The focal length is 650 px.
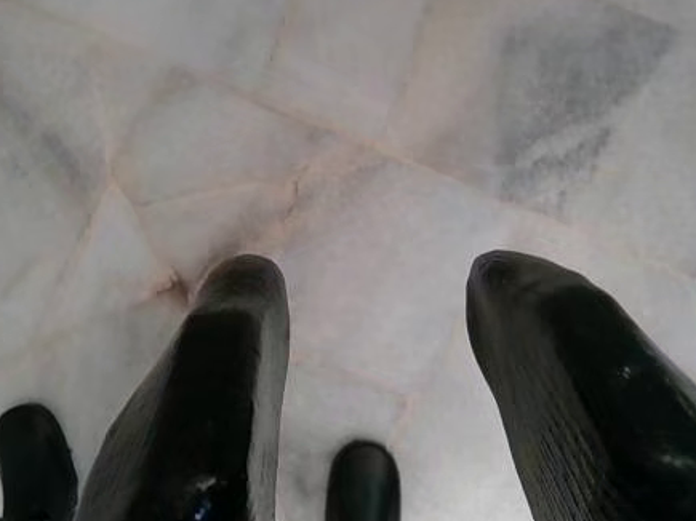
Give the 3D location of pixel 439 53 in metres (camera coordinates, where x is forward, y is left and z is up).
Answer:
(0.709, -0.100, 0.227)

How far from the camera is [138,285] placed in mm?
680

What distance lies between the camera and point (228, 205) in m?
0.690

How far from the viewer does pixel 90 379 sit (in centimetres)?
66.8

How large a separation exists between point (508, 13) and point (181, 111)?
14.80 inches

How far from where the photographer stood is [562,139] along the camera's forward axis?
697 mm

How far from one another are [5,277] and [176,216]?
7.72 inches

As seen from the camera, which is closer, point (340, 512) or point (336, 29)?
point (340, 512)

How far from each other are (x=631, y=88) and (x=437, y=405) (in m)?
0.395

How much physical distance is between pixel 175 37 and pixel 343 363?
1.335 ft

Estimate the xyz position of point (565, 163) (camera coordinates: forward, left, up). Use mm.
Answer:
(694, -229, 102)

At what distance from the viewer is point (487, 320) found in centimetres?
9.6

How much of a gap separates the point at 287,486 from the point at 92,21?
555 millimetres

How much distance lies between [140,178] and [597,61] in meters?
0.512

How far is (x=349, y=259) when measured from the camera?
0.684m

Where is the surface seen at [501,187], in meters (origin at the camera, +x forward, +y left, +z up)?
(0.691, -0.161, 0.077)

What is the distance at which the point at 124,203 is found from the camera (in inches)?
27.16

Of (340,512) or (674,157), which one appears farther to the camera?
(674,157)

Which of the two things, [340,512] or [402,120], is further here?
[402,120]

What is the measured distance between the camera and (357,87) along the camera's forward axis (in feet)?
2.314

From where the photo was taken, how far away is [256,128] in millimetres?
700
